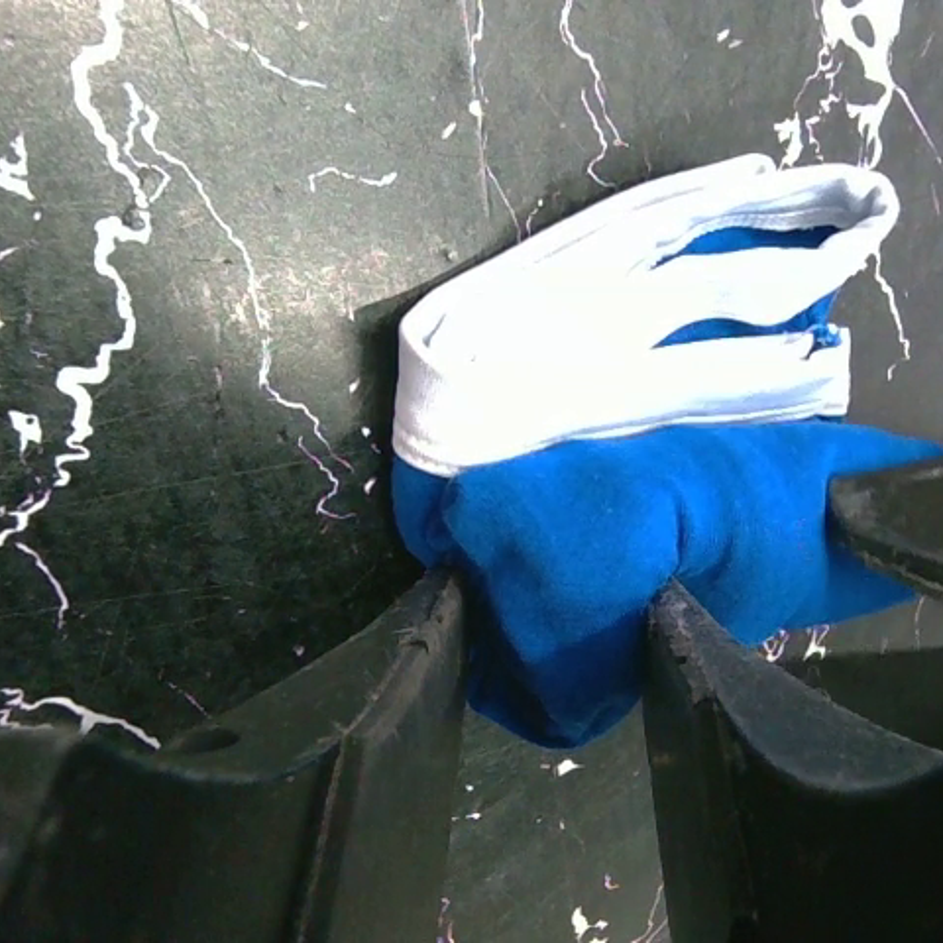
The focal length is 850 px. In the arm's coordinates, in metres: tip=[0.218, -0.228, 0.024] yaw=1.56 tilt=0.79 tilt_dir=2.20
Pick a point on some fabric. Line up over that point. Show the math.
Fabric: pixel (621, 460)
Where the gripper would land: (502, 549)
Gap right in the image ≈ 0.007 m
Gap up in the image ≈ 0.025 m
Image right, in the arm's axes = (cos(yaw), sin(yaw)) = (cos(1.56), sin(1.56)) = (0.011, 1.000)
Image up, in the arm's axes = (-sin(yaw), cos(yaw)) = (-1.000, 0.011)
Move = gap right * image right + gap up * image up = 0.007 * (0.011, 1.000) + 0.025 * (-1.000, 0.011) = (-0.025, 0.007) m
New position = tip + move = (0.218, -0.228) + (-0.025, 0.007) = (0.193, -0.221) m
Length of the move = sqrt((-0.025)^2 + 0.007^2) = 0.026 m
Lined up already (within 0.02 m)? 0.026 >= 0.02, so no
